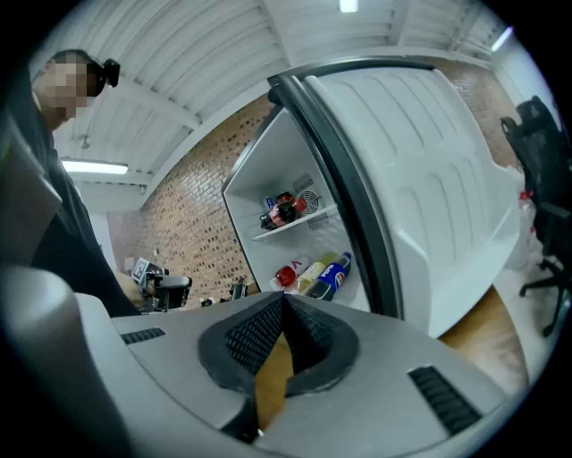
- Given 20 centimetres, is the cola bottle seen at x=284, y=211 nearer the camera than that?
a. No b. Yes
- a
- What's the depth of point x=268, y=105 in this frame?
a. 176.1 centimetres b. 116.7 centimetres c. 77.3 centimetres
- b
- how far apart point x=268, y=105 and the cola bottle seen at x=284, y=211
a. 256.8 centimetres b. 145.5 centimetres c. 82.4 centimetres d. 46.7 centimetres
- b
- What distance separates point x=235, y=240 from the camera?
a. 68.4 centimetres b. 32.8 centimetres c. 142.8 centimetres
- c
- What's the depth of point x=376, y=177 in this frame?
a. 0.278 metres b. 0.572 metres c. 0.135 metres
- c
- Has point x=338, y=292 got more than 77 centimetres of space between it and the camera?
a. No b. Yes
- a
